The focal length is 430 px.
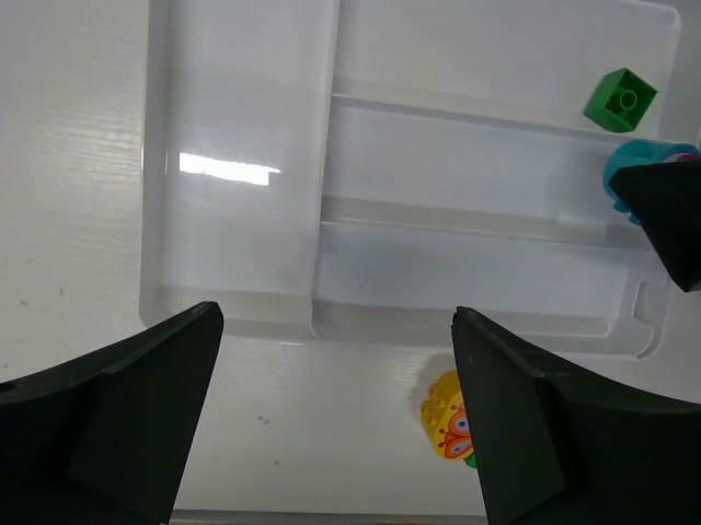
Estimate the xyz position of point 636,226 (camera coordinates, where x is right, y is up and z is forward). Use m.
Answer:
(0.233, 0.032, 0.347)

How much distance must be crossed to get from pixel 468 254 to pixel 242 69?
8.23 inches

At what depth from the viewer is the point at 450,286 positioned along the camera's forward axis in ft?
1.098

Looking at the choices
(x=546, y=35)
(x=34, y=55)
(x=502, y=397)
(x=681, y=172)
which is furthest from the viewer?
(x=546, y=35)

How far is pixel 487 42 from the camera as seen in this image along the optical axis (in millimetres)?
303

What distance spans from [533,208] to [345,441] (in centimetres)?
23.9

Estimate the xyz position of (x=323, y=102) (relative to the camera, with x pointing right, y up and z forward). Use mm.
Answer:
(-19, 114, 297)

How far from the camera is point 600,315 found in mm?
359

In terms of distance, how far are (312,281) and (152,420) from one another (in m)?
0.221

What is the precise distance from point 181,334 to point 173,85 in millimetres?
228

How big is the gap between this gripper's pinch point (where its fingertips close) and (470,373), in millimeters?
50

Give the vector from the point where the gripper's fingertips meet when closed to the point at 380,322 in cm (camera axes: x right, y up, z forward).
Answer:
(2.9, -2.6, 18.2)

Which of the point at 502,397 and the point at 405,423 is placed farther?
the point at 405,423

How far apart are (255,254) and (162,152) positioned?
9.2 centimetres

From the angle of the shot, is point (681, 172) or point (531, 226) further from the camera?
point (531, 226)

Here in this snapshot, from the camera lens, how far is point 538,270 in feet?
1.123

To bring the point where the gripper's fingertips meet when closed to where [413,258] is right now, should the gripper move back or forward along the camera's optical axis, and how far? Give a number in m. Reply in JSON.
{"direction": "forward", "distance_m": 0.177}

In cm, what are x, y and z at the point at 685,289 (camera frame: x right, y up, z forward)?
(15.8, -1.1, 20.1)

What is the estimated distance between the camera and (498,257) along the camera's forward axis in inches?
13.20

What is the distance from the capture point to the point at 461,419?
328 millimetres

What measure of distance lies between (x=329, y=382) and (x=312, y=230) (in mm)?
121

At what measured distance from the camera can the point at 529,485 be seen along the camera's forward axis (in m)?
0.085

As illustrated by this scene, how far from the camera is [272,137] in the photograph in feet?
0.975

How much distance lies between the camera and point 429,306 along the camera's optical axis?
335mm

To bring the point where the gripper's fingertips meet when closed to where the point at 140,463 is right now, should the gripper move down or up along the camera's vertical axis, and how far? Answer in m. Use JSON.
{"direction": "down", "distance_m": 0.027}

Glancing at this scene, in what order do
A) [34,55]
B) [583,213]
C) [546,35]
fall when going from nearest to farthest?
1. [34,55]
2. [546,35]
3. [583,213]

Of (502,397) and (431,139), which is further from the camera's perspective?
(431,139)
